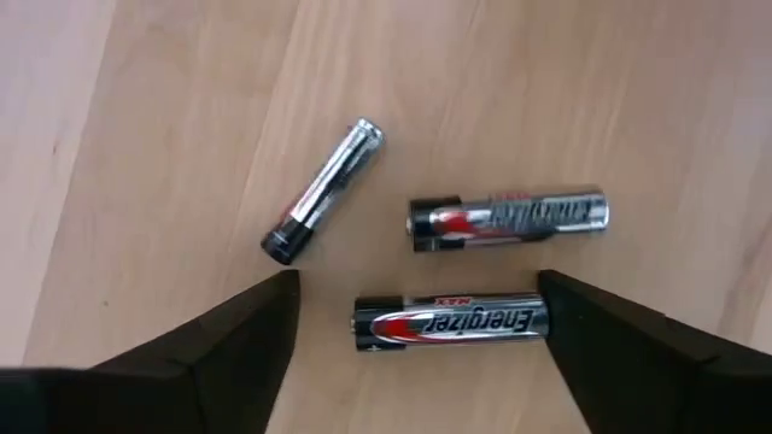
Query: Is the small battery at (285, 241) located on the left relative to the gripper in this image?
Result: Yes
Query: how about the small battery at (285, 241), up or down from the gripper's centerline in the gripper cam?
Result: Up
